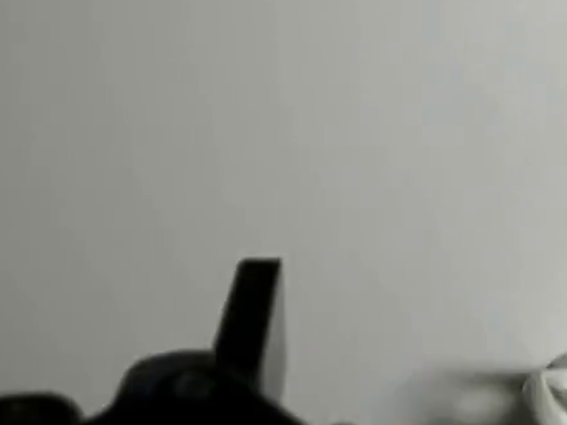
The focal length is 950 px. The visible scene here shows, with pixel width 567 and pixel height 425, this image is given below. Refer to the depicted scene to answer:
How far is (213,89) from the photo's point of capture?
536 mm

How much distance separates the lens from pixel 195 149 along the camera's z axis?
551 mm

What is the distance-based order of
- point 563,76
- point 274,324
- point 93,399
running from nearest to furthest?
point 274,324
point 563,76
point 93,399

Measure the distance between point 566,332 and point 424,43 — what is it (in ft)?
0.680

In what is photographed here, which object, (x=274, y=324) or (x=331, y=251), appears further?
(x=331, y=251)

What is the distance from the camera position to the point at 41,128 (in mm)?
554

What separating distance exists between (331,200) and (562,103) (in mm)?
145

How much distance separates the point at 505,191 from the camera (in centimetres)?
54.8

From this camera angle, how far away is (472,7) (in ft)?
1.661

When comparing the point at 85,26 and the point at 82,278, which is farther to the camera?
the point at 82,278

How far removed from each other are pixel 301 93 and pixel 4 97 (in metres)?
0.167

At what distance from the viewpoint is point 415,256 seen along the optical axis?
1.867 feet

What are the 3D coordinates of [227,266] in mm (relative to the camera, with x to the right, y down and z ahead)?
(-33, 33, 581)

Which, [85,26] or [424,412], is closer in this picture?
[85,26]

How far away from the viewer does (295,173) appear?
21.76 inches

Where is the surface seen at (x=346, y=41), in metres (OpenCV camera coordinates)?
(0.035, -0.094, 0.519)

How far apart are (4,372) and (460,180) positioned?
1.030ft

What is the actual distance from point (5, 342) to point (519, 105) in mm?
349

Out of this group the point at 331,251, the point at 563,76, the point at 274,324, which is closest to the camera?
the point at 274,324

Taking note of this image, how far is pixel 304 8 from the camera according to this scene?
513 mm

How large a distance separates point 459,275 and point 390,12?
16.7cm

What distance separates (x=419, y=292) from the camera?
0.579 m

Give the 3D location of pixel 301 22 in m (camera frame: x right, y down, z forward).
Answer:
(0.010, -0.104, 0.517)
